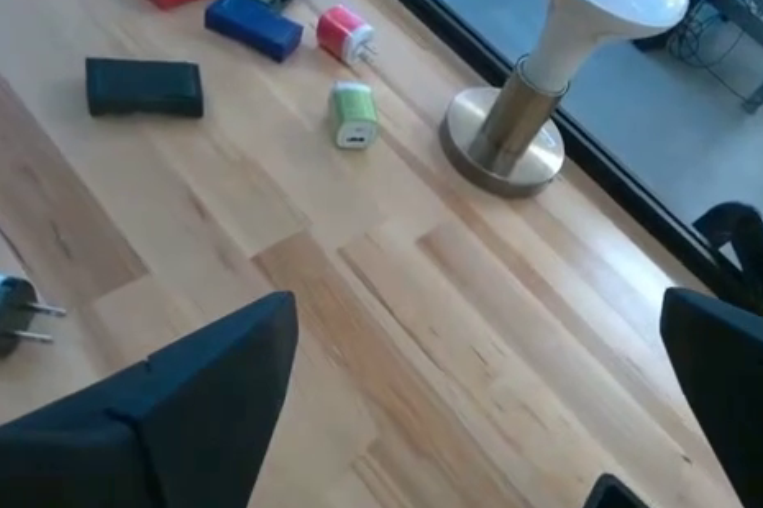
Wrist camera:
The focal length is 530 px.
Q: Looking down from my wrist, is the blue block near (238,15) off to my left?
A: yes
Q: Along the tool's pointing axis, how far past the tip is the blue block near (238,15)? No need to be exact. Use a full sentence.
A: Ignoring sideways offset, the blue block near (238,15) is ahead of the fingertips along the gripper's pointing direction by 0.31 meters.
